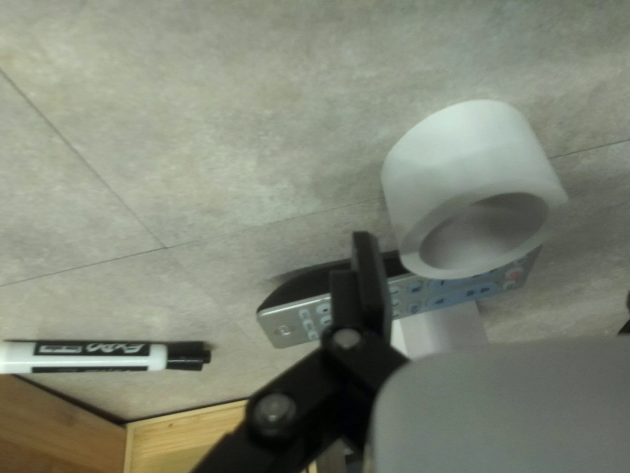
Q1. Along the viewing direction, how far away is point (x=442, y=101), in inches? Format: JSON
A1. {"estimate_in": 6.9}

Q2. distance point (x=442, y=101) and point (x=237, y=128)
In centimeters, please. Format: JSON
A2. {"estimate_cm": 7.7}

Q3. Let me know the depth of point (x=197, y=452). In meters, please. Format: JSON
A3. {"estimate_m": 0.412}

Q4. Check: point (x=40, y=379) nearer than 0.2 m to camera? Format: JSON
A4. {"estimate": false}

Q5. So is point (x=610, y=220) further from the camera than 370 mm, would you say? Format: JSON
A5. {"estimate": false}

